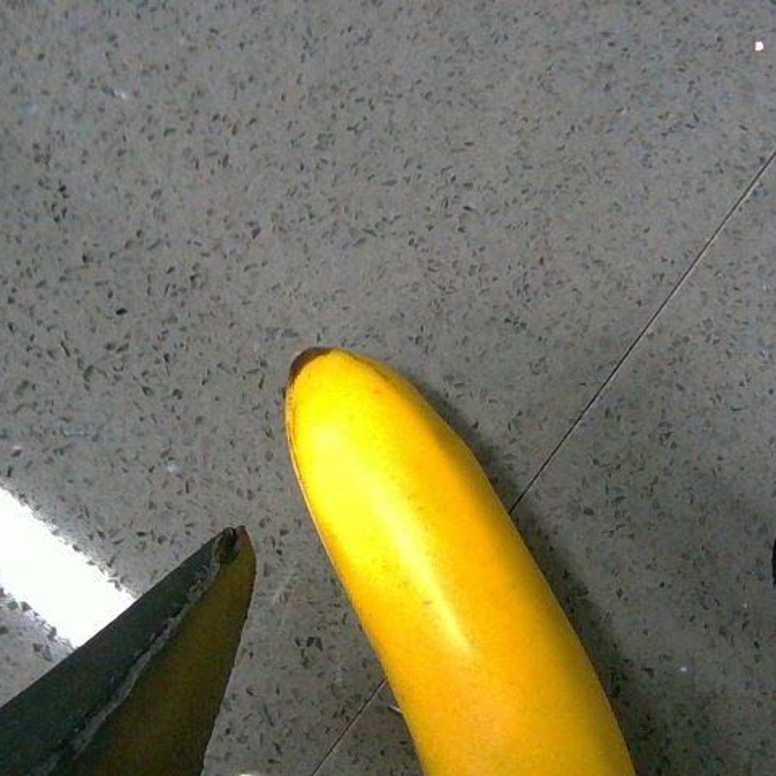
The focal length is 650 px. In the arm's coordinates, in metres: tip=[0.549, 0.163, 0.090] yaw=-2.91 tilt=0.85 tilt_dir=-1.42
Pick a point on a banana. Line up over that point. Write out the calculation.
Banana: at (434, 581)
Where the gripper would land: (473, 551)
Gap right in the picture ≈ -0.006 m
Gap up in the picture ≈ -0.006 m
Picture right, in the arm's axes = (cos(yaw), sin(yaw)) = (cos(-2.91), sin(-2.91)) = (-0.973, -0.230)
Picture up, in the arm's axes = (-sin(yaw), cos(yaw)) = (0.230, -0.973)
Move = gap right · picture right + gap up · picture up = -0.006 · (-0.973, -0.230) + (-0.006) · (0.230, -0.973) = (0.004, 0.007) m
Target = tip + move = (0.549, 0.163) + (0.004, 0.007) = (0.553, 0.170) m
Length of the move = √(0.004² + 0.007²) = 0.008 m
Already lined up (within 0.02 m)? 0.008 < 0.02, so yes
